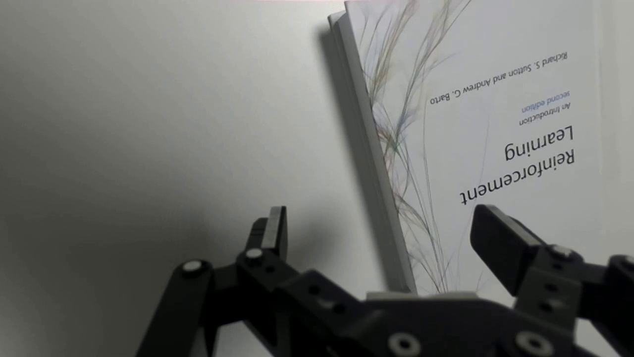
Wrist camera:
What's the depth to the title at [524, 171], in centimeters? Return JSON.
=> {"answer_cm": 25.6}
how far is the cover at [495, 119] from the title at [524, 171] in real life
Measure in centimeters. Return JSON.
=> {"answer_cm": 5.0}
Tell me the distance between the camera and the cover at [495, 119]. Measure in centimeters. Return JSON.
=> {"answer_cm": 24.0}
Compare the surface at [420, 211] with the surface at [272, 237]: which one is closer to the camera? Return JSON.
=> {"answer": "surface at [272, 237]"}
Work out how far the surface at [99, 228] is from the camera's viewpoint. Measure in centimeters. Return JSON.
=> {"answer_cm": 23.8}
